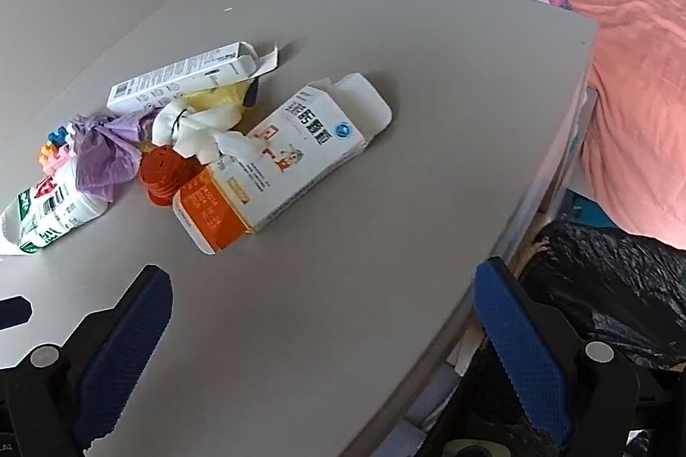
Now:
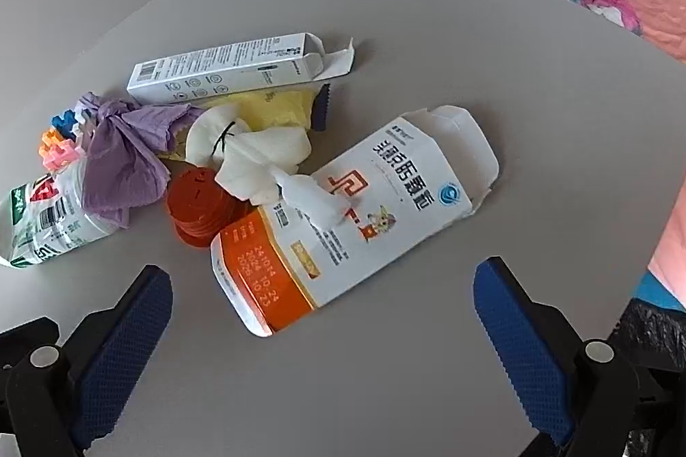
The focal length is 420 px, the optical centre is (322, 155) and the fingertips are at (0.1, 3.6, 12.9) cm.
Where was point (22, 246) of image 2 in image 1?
[29, 232]
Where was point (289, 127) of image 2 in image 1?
[225, 105]
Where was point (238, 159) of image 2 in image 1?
[186, 130]
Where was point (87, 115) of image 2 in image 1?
[77, 128]
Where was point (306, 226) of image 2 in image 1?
[236, 166]
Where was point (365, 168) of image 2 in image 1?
[277, 120]
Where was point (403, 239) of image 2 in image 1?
[310, 168]
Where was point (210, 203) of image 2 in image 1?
[171, 167]
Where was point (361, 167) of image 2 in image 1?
[275, 120]
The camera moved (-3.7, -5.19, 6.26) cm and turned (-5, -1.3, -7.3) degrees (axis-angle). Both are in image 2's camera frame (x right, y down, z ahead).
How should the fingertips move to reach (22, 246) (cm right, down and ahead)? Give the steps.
Match in image 1: (29, 232)
Lens distortion: too large to triangulate
Estimated depth ~ 21.9 cm
Right of the camera ~ -19.7 cm
Down from the camera ~ 6.0 cm
Offset = (right, down, depth) - fingertips = (-19.7, 6.0, 21.9) - (0.1, 3.6, 12.9) = (-19.8, 2.4, 9.0) cm
Between the fingers? no
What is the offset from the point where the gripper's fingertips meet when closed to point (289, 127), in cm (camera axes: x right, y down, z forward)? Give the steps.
Match in image 1: (225, 105)
Lens distortion: small
With the camera's turn undone = (225, 105) rotated by (5, 1.3, 7.3) degrees = (243, 56)
Shift in y = 56 - 127 = -71 px
Pixels from centre = 56 - 155 = -99 px
Depth = (focal length * move down - pixels from centre * move ahead) / shift = (420 * (-5.19) - (-99) * 6.26) / (-71) = (-2179.8 - (-619.74)) / (-71) = -1560.06 / (-71) = 22.0 cm
Right of the camera = (x - centre x) * depth / focal length = (289 - 322) * 22.0 / 420 = -1.7 cm
Down from the camera = (y - centre y) * depth / focal length = (127 - 155) * 22.0 / 420 = -1.5 cm
Offset = (right, down, depth) - fingertips = (-1.7, -1.5, 22.0) - (0.1, 3.6, 12.9) = (-1.8, -5.1, 9.1) cm
Between the fingers? no
